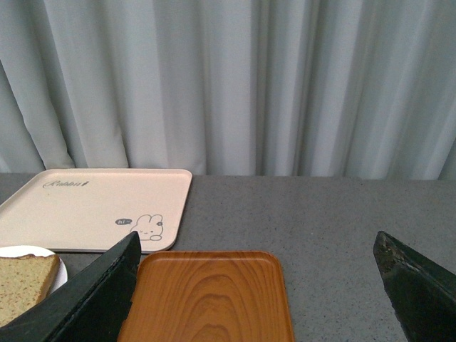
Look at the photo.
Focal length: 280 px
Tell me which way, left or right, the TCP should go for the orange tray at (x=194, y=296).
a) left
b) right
a) left
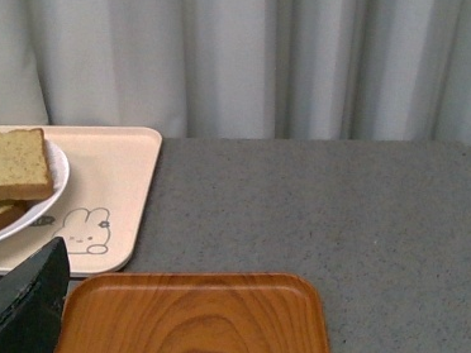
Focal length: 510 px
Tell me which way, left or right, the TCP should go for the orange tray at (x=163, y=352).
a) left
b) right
a) left
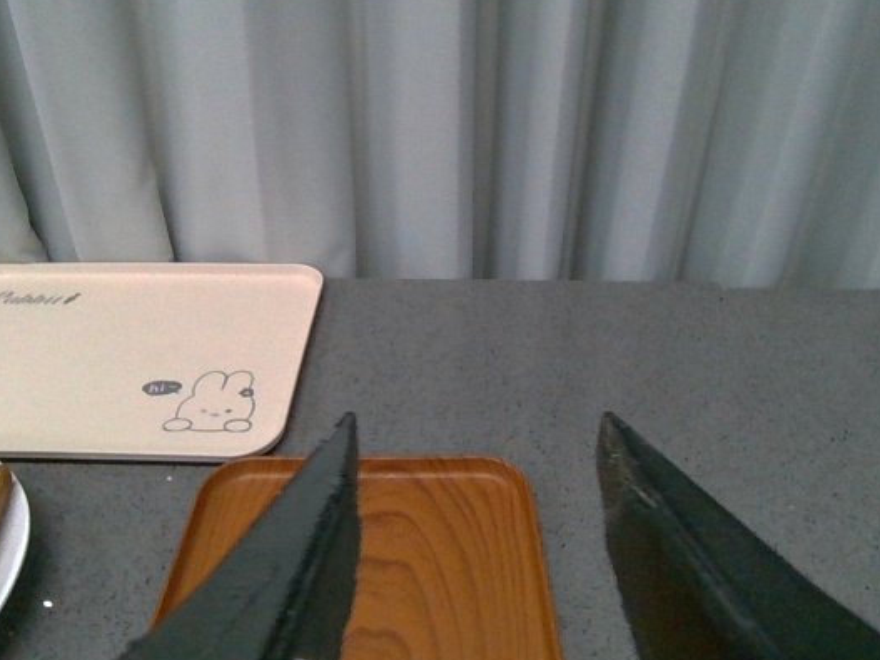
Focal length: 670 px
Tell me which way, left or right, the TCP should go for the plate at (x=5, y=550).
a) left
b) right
a) left
